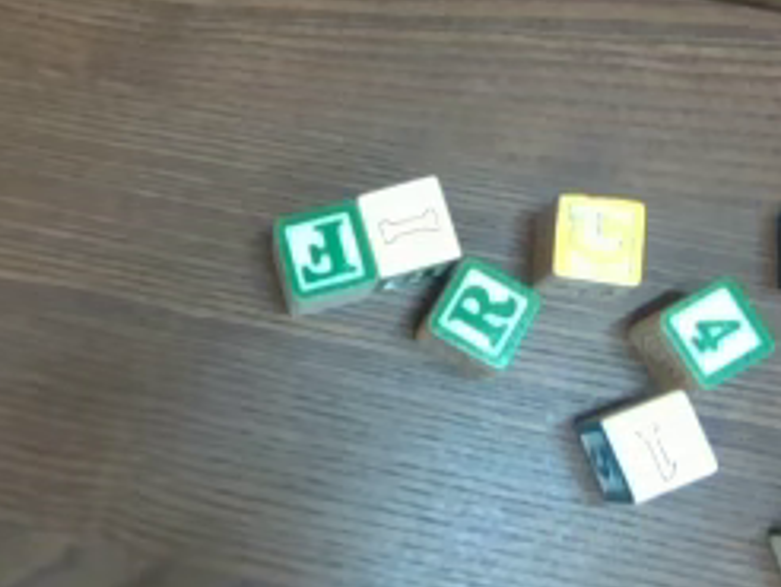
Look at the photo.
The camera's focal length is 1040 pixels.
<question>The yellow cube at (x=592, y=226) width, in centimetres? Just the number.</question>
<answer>3.5</answer>
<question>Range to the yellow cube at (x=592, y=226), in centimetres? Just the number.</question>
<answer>35.6</answer>
